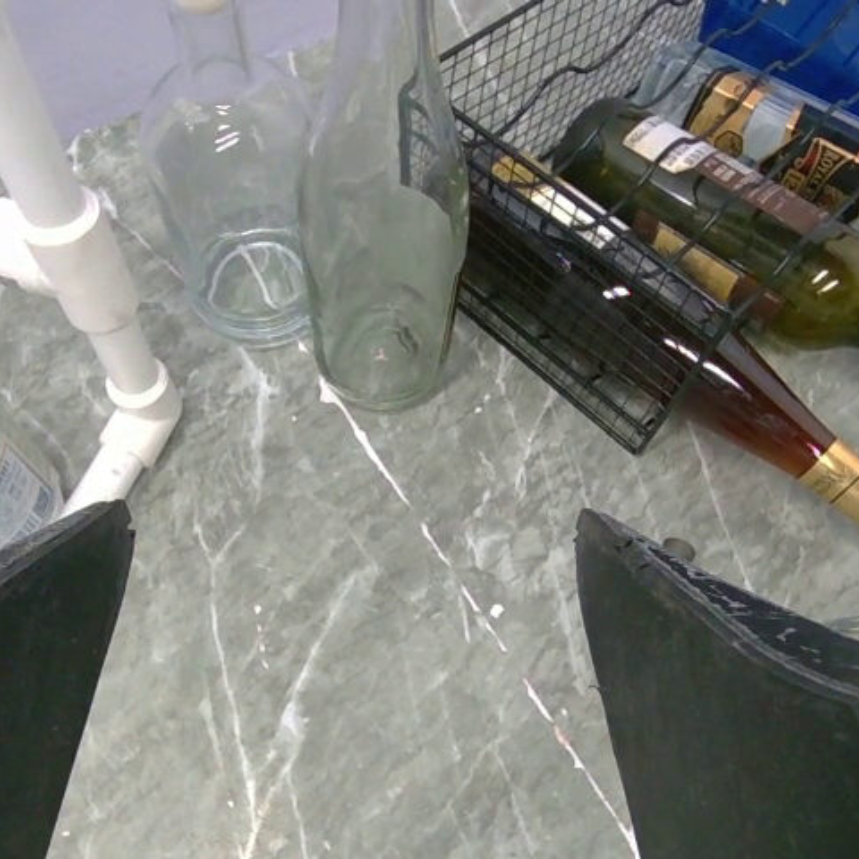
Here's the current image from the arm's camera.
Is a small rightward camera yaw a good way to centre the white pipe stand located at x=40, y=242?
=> no
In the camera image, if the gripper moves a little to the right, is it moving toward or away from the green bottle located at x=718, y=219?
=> toward
